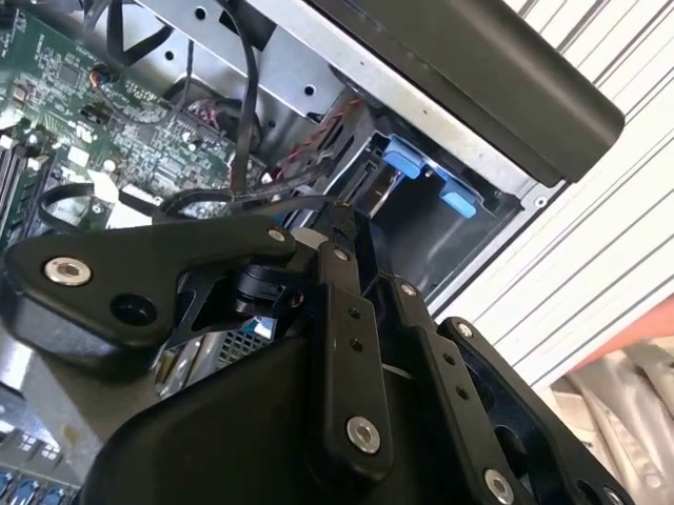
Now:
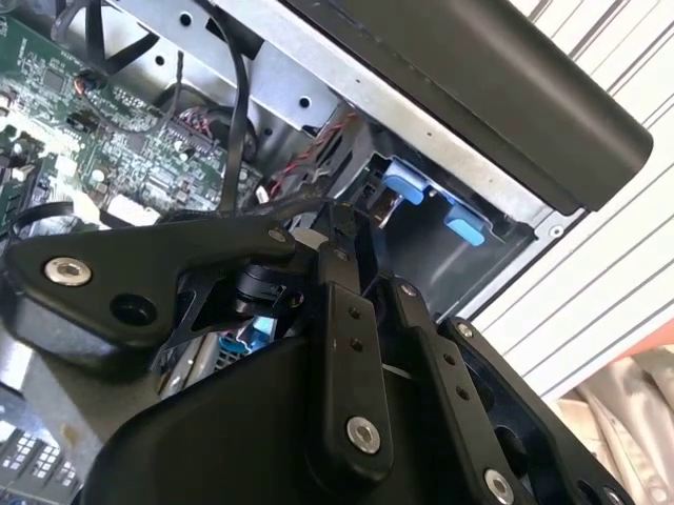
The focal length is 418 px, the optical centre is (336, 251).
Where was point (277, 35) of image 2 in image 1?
[289, 21]
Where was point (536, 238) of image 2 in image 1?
[522, 208]
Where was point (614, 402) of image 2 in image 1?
[606, 391]
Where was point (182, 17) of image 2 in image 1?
[197, 11]
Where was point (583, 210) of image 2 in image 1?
[565, 182]
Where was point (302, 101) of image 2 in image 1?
[307, 89]
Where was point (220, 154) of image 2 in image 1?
[226, 144]
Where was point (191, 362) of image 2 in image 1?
[198, 344]
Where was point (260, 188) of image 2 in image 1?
[265, 175]
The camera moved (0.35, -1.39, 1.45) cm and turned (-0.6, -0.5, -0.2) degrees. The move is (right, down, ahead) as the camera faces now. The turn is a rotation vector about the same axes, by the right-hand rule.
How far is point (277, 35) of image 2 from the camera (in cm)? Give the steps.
Match in image 1: (289, 21)
Lens distortion: small
With the camera's turn undone = (289, 21) rotated by (0.6, 0.5, 0.2) degrees = (293, 15)
Parallax in y = 15 - 35 = -20 px
Pixels from centre = 15 - 251 = -236 px
Depth = (focal length · move down - pixels from centre · move ahead) / parallax = (418 · (-1.39) - (-236) · 1.45) / (-20) = (-581.02 - (-342.2)) / (-20) = -238.82 / (-20) = 11.9 cm
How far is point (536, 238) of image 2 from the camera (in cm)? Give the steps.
Match in image 1: (522, 208)
Lens distortion: small
With the camera's turn undone = (522, 208) rotated by (0.6, 0.5, 0.2) degrees = (527, 204)
Parallax in y = 204 - 238 = -34 px
Pixels from centre = 204 - 251 = -47 px
Depth = (focal length · move down - pixels from centre · move ahead) / parallax = (418 · (-1.39) - (-47) · 1.45) / (-34) = (-581.02 - (-68.15)) / (-34) = -512.87 / (-34) = 15.1 cm
